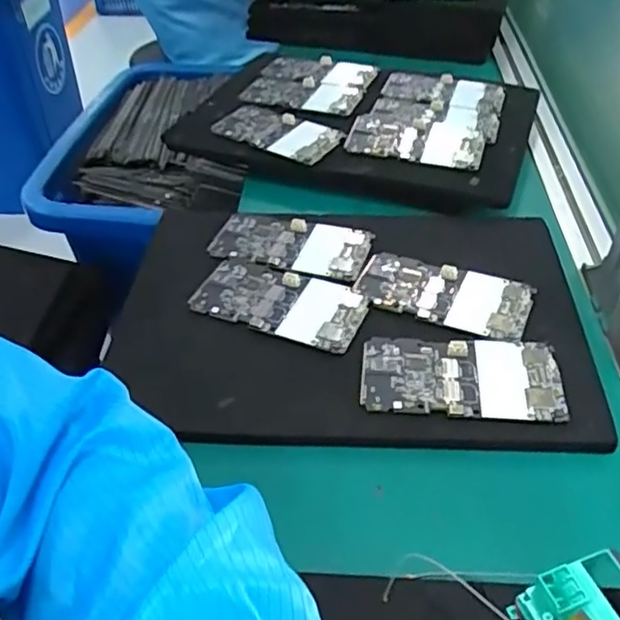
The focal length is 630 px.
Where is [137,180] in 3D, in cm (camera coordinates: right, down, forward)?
(-22.5, -16.8, 82.3)

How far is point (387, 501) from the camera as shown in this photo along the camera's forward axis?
38.3 centimetres

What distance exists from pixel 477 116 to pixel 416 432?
0.401 metres

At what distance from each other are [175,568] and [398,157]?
458 millimetres

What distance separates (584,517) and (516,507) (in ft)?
0.126

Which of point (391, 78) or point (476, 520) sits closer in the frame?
point (476, 520)

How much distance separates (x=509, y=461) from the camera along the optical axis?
387 millimetres

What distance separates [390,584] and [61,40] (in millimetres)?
1763

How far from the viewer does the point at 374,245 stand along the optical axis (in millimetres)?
546

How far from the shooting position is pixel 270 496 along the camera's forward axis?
1.280 ft

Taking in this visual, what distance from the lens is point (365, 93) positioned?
2.332ft

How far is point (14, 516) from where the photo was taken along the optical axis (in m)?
0.271

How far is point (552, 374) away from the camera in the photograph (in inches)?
16.45

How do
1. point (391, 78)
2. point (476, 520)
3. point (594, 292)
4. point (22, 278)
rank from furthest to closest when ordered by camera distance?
point (22, 278) → point (391, 78) → point (594, 292) → point (476, 520)

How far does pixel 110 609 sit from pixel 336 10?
790 millimetres

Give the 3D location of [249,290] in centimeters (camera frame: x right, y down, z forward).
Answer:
(-4.8, -1.5, 49.4)

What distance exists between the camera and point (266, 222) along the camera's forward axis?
0.559m

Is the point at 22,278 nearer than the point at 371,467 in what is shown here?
No

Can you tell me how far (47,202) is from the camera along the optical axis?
76.9cm

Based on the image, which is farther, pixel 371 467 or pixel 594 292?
pixel 594 292

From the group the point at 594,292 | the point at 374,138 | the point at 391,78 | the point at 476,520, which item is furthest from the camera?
the point at 391,78

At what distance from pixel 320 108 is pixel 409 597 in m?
0.529

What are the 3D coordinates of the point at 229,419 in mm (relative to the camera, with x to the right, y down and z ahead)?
(-52, 71, 409)
